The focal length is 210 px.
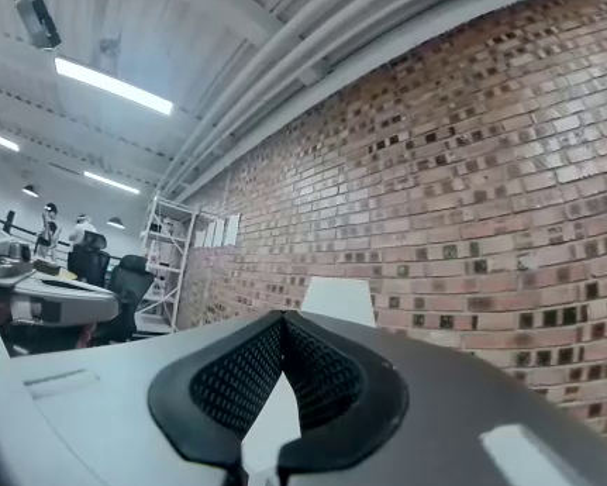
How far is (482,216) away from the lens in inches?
24.89

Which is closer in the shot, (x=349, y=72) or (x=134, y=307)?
(x=349, y=72)

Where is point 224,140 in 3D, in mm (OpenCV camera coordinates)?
(-1035, -1342, 2470)

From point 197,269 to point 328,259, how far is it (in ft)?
6.198

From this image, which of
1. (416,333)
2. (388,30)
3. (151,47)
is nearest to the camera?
(416,333)

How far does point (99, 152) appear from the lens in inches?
120.95

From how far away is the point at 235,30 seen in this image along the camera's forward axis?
39.92 inches

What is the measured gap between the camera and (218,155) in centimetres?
273.9

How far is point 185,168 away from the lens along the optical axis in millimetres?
2890

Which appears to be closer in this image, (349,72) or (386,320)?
(386,320)

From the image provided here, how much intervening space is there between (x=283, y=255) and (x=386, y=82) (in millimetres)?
1216

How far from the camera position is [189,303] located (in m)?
2.344

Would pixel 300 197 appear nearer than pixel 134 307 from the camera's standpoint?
Yes

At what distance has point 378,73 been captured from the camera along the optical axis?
3.412 feet

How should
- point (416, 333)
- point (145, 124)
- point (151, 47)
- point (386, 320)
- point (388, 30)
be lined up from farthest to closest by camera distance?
point (145, 124) → point (151, 47) → point (388, 30) → point (386, 320) → point (416, 333)

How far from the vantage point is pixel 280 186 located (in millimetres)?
1500

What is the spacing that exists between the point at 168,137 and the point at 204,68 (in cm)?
167.6

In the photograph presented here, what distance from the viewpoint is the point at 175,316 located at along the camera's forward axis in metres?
2.524

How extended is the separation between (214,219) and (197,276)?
0.703m

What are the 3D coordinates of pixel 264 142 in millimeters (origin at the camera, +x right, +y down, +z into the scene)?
(-370, -952, 1861)

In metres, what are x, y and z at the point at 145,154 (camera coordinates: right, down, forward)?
(-3.009, -1.617, 3.192)

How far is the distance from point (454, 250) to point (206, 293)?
6.849 ft

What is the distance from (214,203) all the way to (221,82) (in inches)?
55.60
